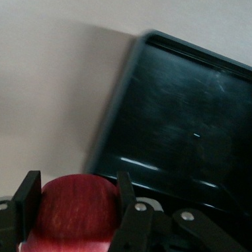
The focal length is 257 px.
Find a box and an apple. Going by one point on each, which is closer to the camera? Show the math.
Box: at (198, 127), depth ≈ 40.4 cm
Apple: at (79, 211), depth ≈ 12.2 cm
Comparison: 12.2 < 40.4
Closer: apple
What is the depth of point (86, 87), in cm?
38.5
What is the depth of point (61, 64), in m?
0.38
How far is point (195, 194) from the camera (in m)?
0.44
